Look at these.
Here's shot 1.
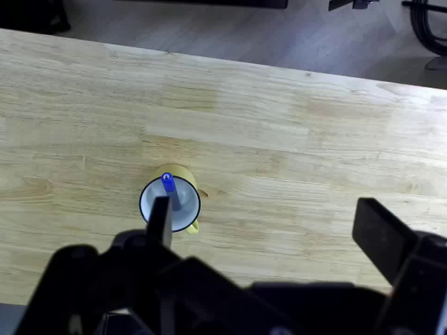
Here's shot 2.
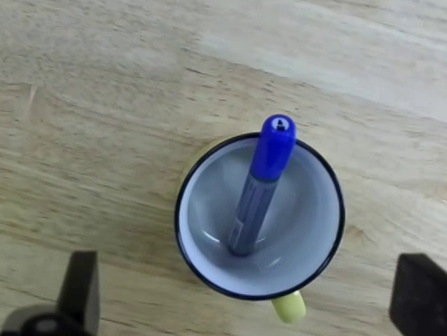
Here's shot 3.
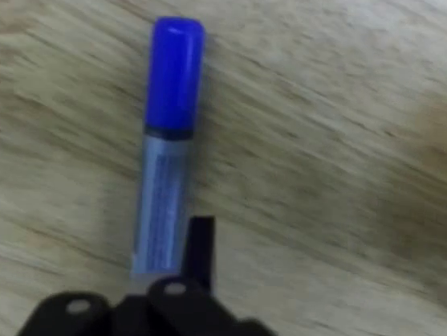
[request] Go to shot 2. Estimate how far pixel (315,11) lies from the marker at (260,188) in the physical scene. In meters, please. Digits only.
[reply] 0.145
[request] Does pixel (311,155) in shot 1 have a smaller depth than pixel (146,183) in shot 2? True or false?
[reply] False
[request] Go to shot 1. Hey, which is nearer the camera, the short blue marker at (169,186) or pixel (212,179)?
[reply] short blue marker at (169,186)
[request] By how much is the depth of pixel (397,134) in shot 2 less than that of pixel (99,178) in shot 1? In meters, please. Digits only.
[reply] 0.184
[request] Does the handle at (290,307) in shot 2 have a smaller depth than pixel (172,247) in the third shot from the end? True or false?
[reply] True
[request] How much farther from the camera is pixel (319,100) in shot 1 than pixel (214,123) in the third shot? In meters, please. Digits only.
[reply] 0.374
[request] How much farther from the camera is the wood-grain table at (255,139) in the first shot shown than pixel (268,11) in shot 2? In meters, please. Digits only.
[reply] 0.211
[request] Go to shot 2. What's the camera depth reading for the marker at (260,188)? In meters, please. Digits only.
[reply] 0.318
